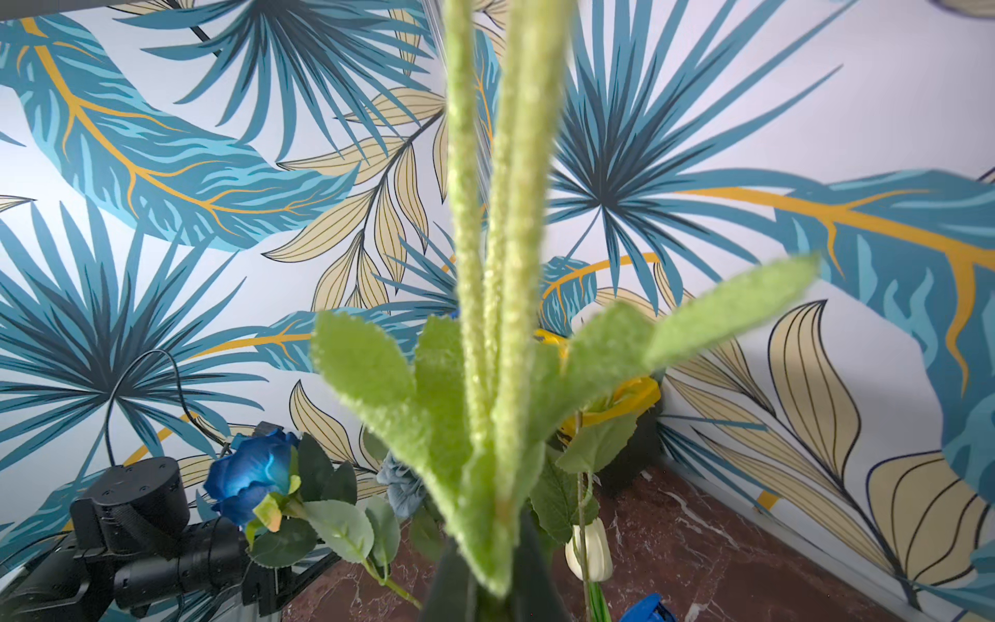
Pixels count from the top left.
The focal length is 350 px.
[request] Estimate the distance that separates the yellow tulip bud located at (599, 555) and the leaf located at (340, 521). (in cm)
[reply] roughly 20.1 cm
[request] Sanity check: how long is the leaf located at (340, 521) really? (in cm)
[reply] 4.9 cm, roughly.
